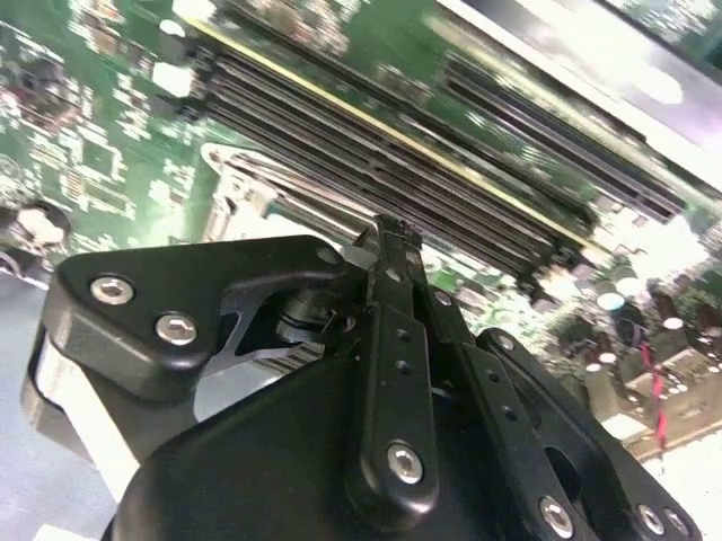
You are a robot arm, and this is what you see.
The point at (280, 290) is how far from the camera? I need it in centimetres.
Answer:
Roughly 10 cm
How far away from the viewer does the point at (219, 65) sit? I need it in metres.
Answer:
Roughly 0.14 m
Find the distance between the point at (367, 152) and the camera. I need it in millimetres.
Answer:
Roughly 157 mm
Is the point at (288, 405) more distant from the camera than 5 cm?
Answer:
Yes
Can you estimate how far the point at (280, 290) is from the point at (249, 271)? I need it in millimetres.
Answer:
Roughly 10 mm
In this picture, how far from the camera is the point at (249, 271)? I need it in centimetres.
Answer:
Roughly 9 cm
